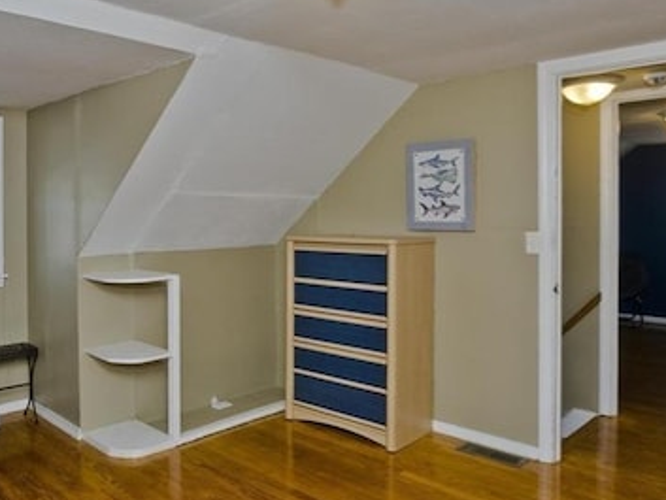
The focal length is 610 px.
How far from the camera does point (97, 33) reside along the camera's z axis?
2.29m

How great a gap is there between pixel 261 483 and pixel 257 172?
1.75 m

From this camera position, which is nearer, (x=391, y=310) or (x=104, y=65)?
(x=104, y=65)

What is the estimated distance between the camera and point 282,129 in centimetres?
351

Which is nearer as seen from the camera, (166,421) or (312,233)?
(166,421)

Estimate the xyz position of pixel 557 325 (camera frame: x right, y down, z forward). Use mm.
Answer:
(1168, 395, 3542)

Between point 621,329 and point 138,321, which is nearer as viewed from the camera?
point 138,321

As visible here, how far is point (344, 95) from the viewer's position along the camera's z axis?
140 inches

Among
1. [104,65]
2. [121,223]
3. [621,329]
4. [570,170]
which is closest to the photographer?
[104,65]

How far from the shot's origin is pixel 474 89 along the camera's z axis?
3640 mm

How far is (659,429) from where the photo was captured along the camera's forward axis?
415cm

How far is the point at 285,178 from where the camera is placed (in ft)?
13.0

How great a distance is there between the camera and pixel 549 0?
2.44 meters

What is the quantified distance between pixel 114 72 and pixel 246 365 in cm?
230

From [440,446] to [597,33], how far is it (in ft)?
7.53

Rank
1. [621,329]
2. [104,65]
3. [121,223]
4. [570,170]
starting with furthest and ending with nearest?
[621,329]
[570,170]
[121,223]
[104,65]

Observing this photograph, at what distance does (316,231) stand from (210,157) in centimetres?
123

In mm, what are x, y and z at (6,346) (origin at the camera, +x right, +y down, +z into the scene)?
(-2115, 629, 3732)

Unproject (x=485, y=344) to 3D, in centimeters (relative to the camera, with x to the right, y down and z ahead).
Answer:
(84, 53, 372)

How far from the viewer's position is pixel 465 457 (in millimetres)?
3548

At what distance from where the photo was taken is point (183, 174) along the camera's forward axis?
11.0 ft

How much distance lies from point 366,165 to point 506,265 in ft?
3.55

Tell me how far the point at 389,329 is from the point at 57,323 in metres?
1.98
